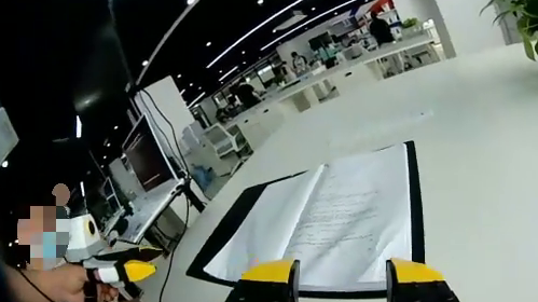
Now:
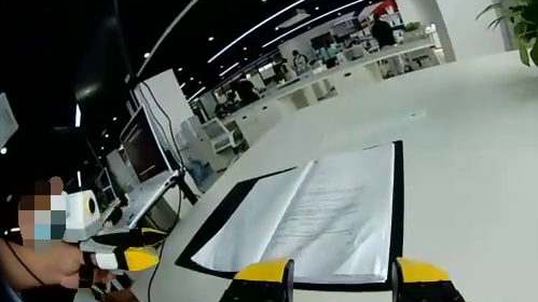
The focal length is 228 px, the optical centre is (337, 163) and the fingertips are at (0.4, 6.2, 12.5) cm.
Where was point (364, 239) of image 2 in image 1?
[385, 245]
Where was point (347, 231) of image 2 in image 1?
[367, 237]
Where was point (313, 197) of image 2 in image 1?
[327, 203]
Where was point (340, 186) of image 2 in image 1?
[354, 190]
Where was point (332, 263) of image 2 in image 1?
[354, 271]
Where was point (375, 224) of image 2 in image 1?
[395, 230]
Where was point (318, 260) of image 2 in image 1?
[339, 268]
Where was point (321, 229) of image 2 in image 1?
[339, 235]
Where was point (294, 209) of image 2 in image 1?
[309, 216]
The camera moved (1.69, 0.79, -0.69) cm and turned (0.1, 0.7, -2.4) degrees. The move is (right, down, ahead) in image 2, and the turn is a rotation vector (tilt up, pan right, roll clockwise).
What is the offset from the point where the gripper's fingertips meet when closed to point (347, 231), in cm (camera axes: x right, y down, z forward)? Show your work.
Match in image 1: (367, 237)
Lens distortion: small
With the camera's turn undone = (367, 237) rotated by (-0.1, -0.7, 2.4) degrees = (361, 238)
Disparity in x = 361 - 347 = 14 px
Pixels from centre = 361 - 337 = 24 px
Depth = (focal length * move right - pixels from centre * move ahead) / disparity = (228 * 1.69 - 24 * (-0.69)) / 14 = (385.32 - (-16.56)) / 14 = 401.88 / 14 = 28.7 cm
Right of the camera: about 1.4 cm
Down from the camera: about 8.8 cm
From the fingertips = (right, down, depth) - fingertips = (1.4, 8.8, 28.7) - (0.4, 6.2, 12.5) = (1.0, 2.6, 16.2) cm
Between the fingers? no
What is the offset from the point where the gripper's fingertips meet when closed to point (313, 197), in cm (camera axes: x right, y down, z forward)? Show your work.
Match in image 1: (327, 203)
Lens distortion: small
With the camera's turn undone = (327, 203) rotated by (-0.1, -0.7, 2.4) degrees = (323, 203)
Disparity in x = 323 - 313 = 10 px
Pixels from centre = 323 - 337 = -14 px
Depth = (focal length * move right - pixels from centre * move ahead) / disparity = (228 * 1.69 - (-14) * (-0.69)) / 10 = (385.32 - 9.66) / 10 = 375.66 / 10 = 37.6 cm
Right of the camera = (x - centre x) * depth / focal length = (313 - 337) * 37.6 / 228 = -4.0 cm
Down from the camera = (y - centre y) * depth / focal length = (197 - 163) * 37.6 / 228 = 5.6 cm
From the fingertips = (right, down, depth) - fingertips = (-4.0, 5.6, 37.6) - (0.4, 6.2, 12.5) = (-4.4, -0.6, 25.1) cm
Between the fingers? no
